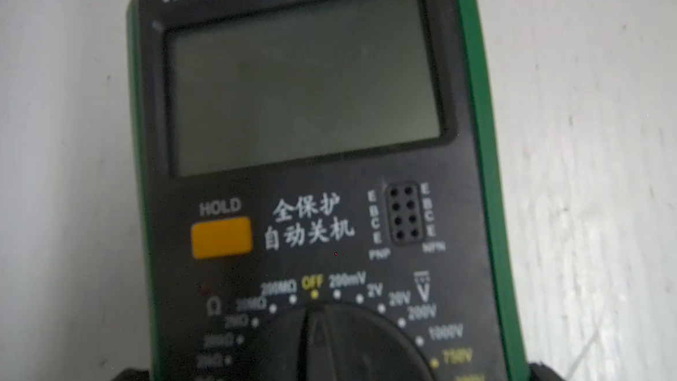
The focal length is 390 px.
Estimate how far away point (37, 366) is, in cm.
11.5
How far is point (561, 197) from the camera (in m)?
0.101
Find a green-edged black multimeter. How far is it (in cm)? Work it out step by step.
Pixel: (303, 81)
Edge pixels: (145, 242), (502, 219)
Apparent size = √((502 − 145)² + (242 − 219)²) = 358 px
Real size ≈ 7.7 cm
Depth = focal length × real size / apparent size = 390 × 7.7 / 358 = 8.4 cm
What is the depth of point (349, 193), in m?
0.083
